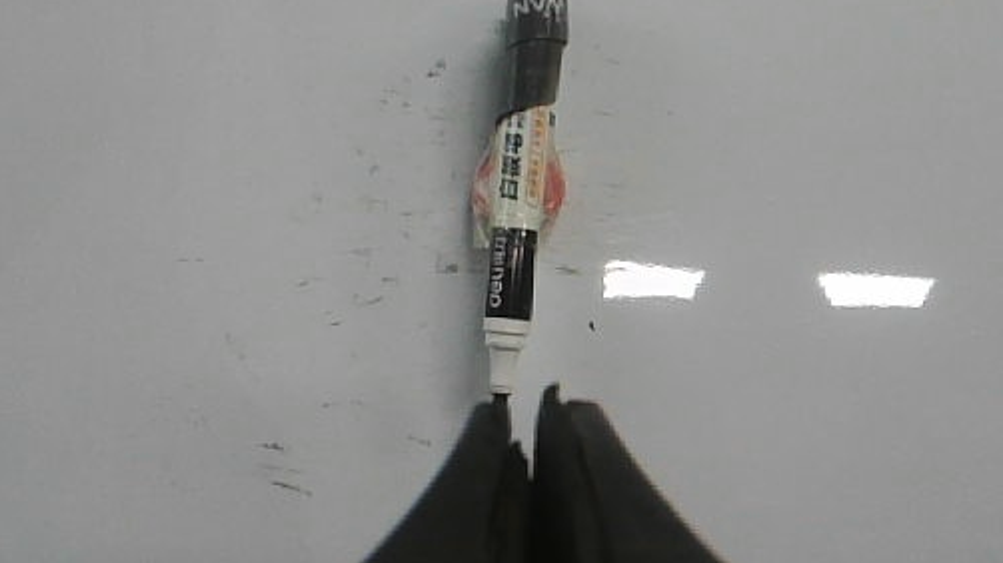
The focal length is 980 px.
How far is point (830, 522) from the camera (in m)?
0.332
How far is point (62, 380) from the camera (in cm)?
32.3
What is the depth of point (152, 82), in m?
0.333
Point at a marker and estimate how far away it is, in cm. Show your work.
Pixel: (520, 184)
Endpoints: (476, 184), (562, 186)
Span in the image = sqrt((562 - 476)^2 + (186 - 184)^2) = 86 px
Real span: about 2.8 cm
Depth = focal length * real span / span in the image = 980 * 2.8 / 86 = 31.9 cm
